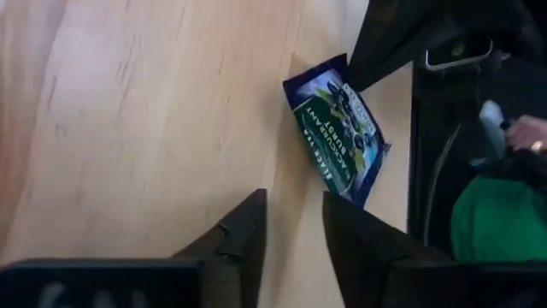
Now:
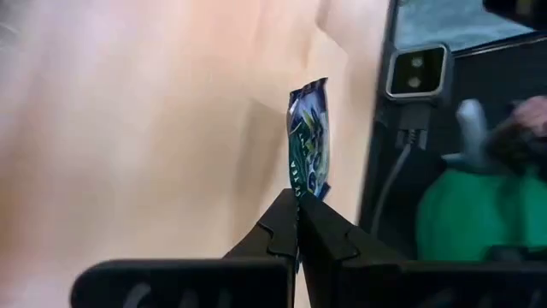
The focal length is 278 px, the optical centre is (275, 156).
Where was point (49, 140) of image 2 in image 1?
[48, 58]
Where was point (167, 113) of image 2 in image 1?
[193, 49]
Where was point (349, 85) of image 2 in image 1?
hidden
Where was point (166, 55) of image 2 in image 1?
out of view
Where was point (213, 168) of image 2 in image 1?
[248, 121]
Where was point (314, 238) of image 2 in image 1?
on the gripper
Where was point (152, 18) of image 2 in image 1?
out of view
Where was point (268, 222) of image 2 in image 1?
on the gripper
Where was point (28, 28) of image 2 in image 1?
out of view
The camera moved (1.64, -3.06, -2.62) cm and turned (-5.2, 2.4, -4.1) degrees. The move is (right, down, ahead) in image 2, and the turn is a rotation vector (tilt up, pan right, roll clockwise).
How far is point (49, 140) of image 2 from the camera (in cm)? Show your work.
Same point in image 1: (48, 58)
Lens distortion: small
Corrected for the turn = (48, 58) rotated by (5.2, -2.4, 4.1) degrees = (27, 6)
Parallax in y = 6 - 140 = -134 px
Pixels from centre = 6 - 156 = -150 px
Depth = (focal length * move down - pixels from centre * move ahead) / parallax = (278 * (-3.06) - (-150) * (-2.62)) / (-134) = (-850.68 - 393) / (-134) = -1243.68 / (-134) = 9.3 cm
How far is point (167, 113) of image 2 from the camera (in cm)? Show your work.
Same point in image 1: (193, 49)
Lens distortion: small
Corrected for the turn = (193, 49) rotated by (5.2, -2.4, 4.1) degrees = (186, 11)
Parallax in y = 11 - 113 = -102 px
Pixels from centre = 11 - 156 = -145 px
Depth = (focal length * move down - pixels from centre * move ahead) / parallax = (278 * (-3.06) - (-145) * (-2.62)) / (-102) = (-850.68 - 379.9) / (-102) = -1230.58 / (-102) = 12.1 cm
